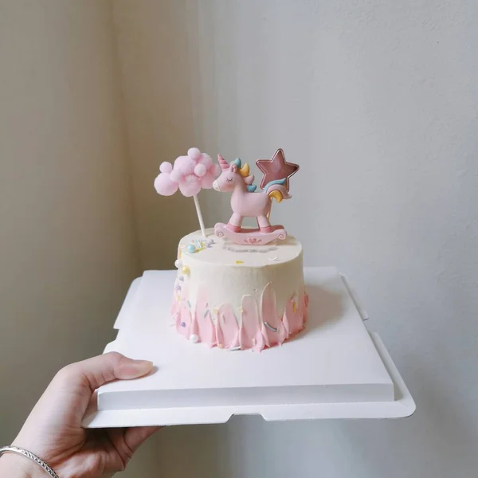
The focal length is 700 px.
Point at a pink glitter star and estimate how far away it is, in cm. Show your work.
Pixel: (276, 169)
Opposite edges: (260, 170), (298, 167)
Span in the image = √((298 − 260)² + (170 − 167)²) = 38 px
Actual span ≈ 3.2 cm
Depth = focal length × actual span / span in the image = 700 × 3.2 / 38 = 58.9 cm
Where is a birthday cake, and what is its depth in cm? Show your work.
Pixel: (236, 258)
Opposite edges: (221, 156), (250, 349)
Span in the image = √((250 − 221)² + (349 − 156)²) = 195 px
Actual span ≈ 16.2 cm
Depth = focal length × actual span / span in the image = 700 × 16.2 / 195 = 58.2 cm
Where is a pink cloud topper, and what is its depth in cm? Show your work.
Pixel: (187, 174)
Opposite edges: (154, 186), (217, 164)
Span in the image = √((217 − 154)² + (186 − 164)²) = 67 px
Actual span ≈ 5.6 cm
Depth = focal length × actual span / span in the image = 700 × 5.6 / 67 = 58.5 cm
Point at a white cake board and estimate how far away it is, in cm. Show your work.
Pixel: (248, 375)
Opposite edges: (98, 392), (394, 366)
Span in the image = √((394 − 98)² + (392 − 366)²) = 297 px
Actual span ≈ 22.8 cm
Depth = focal length × actual span / span in the image = 700 × 22.8 / 297 = 53.7 cm
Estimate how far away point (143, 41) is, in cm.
77.2
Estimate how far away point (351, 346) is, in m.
0.571
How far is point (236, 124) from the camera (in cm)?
77.7
